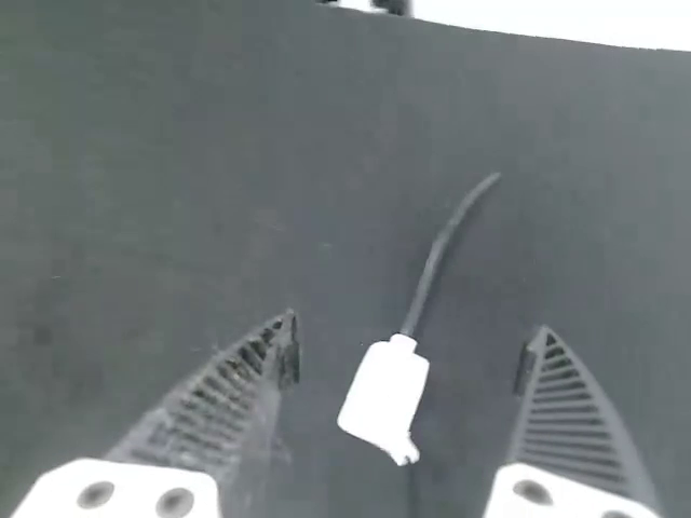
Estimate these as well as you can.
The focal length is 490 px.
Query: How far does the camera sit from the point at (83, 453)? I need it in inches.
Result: Roughly 8.8 in from the viewpoint.
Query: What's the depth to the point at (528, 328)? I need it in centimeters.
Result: I'd say 27.7 cm.
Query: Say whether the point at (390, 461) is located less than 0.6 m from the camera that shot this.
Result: Yep
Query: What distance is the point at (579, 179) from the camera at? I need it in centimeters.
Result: Estimated at 30.4 cm.
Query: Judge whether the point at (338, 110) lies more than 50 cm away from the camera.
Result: Nope
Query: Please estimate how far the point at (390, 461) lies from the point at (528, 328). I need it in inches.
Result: Around 4.2 in.
